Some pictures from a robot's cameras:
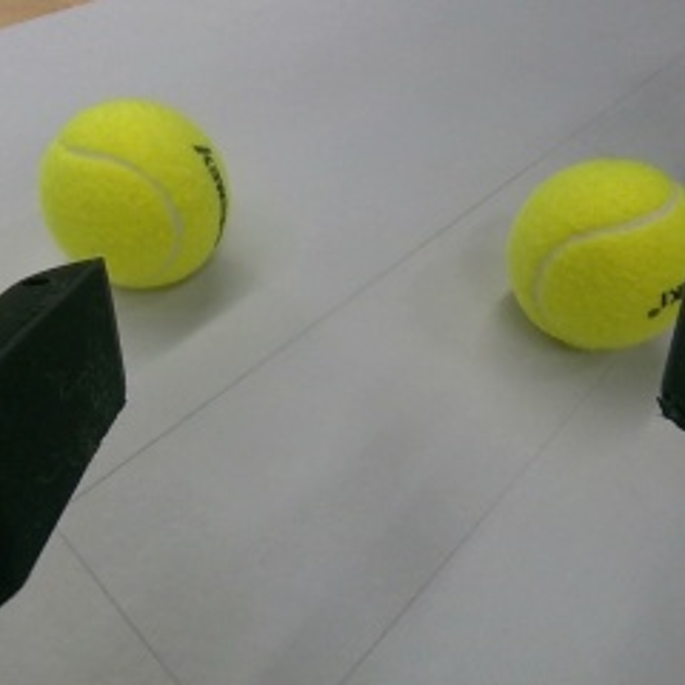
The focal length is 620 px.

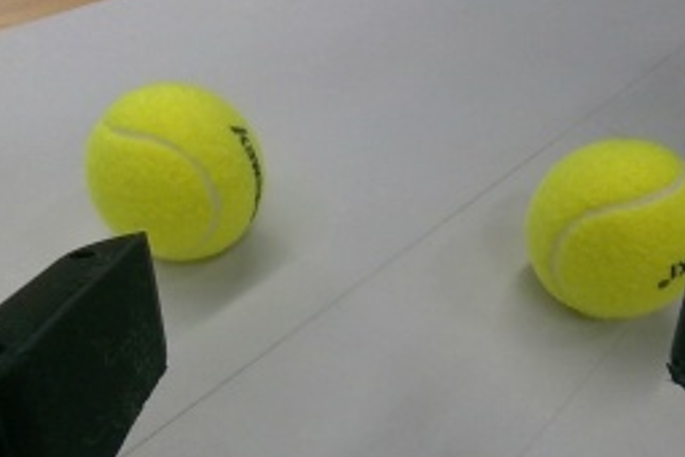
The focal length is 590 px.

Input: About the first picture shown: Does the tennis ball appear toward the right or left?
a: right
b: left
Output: b
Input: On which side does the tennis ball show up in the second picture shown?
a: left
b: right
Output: a
